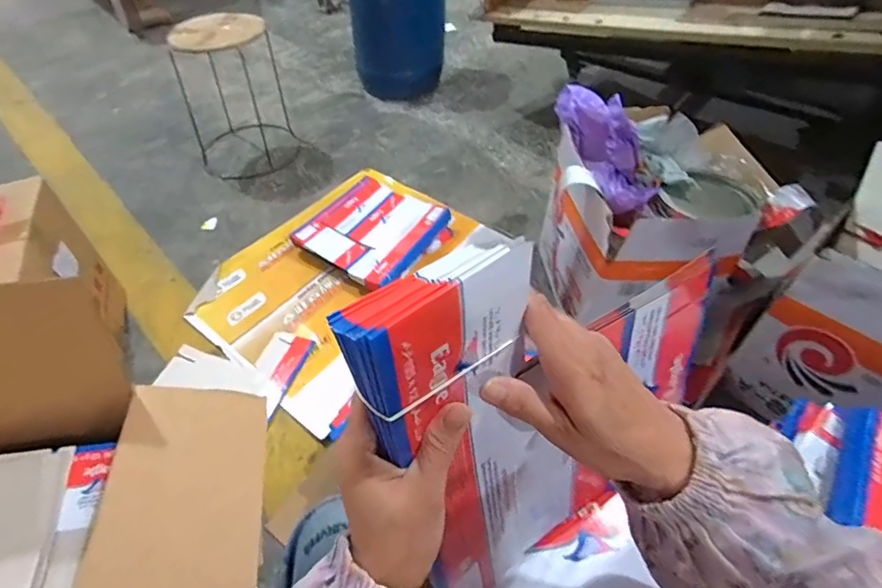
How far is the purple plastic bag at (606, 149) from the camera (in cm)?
103.7
